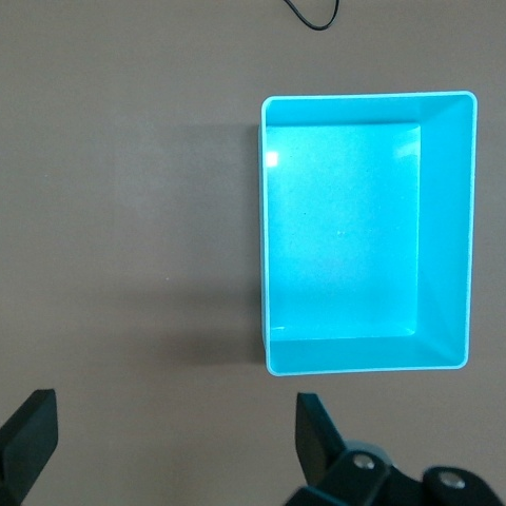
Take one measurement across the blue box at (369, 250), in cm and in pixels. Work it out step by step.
Physical span ≈ 31.8 cm
Edge pixels: (367, 95), (371, 370)
Span in pixels = sqrt((371 - 367)^2 + (370 - 95)^2) = 275 px
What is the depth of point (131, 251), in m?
0.564
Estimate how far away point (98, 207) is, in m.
0.557
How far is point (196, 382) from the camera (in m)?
0.583
